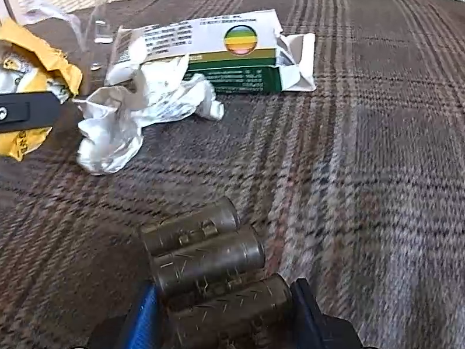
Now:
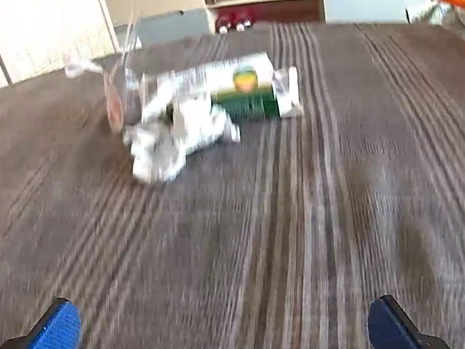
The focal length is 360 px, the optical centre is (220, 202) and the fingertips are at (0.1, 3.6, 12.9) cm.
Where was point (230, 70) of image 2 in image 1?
[222, 28]
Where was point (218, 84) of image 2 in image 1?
[204, 43]
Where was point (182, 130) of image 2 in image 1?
[142, 101]
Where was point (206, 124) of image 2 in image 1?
[175, 96]
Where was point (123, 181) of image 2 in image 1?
[70, 163]
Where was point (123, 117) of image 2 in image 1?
[82, 78]
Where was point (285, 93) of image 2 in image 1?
[293, 63]
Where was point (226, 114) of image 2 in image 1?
[207, 84]
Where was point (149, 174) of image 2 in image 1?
[93, 159]
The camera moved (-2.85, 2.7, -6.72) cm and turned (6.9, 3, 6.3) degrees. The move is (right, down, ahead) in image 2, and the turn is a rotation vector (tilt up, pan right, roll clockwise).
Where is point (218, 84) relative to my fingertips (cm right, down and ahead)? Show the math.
Same point in image 1: (204, 43)
Lens distortion: large, but it mostly cancels out here
Without the rotation = (204, 43) rotated by (-6.9, -3, -6.3) degrees = (172, 95)
Shift in x = 172 − 218 = -46 px
Pixels from centre = 172 − 220 = -48 px
Depth = (focal length × move right − pixels from centre × move ahead) / shift = (360 × (-2.85) − (-48) × (-6.72)) / (-46) = (-1026 − 322.56) / (-46) = -1348.56 / (-46) = 29.3 cm
Right of the camera ≈ -0.1 cm
Down from the camera ≈ -10.0 cm
Offset = (right, down, depth) − fingertips = (-0.1, -10.0, 29.3) − (0.1, 3.6, 12.9) = (-0.2, -13.6, 16.4) cm
Between the fingers? no
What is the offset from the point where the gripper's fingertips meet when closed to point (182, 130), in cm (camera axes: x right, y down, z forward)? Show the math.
Same point in image 1: (142, 101)
Lens distortion: small
Without the rotation = (142, 101) rotated by (-6.9, -3, -6.3) degrees = (116, 155)
Shift in x = 116 − 182 = -66 px
Pixels from centre = 116 − 220 = -104 px
Depth = (focal length × move right − pixels from centre × move ahead) / shift = (360 × (-2.85) − (-104) × (-6.72)) / (-66) = (-1026 − 698.88) / (-66) = -1724.88 / (-66) = 26.1 cm
Right of the camera = (x − centre x) × depth / focal length = (182 − 220) × 26.1 / 360 = -2.8 cm
Down from the camera = (y − centre y) × depth / focal length = (130 − 202) × 26.1 / 360 = -5.2 cm
Offset = (right, down, depth) − fingertips = (-2.8, -5.2, 26.1) − (0.1, 3.6, 12.9) = (-2.9, -8.8, 13.2) cm
Between the fingers? no
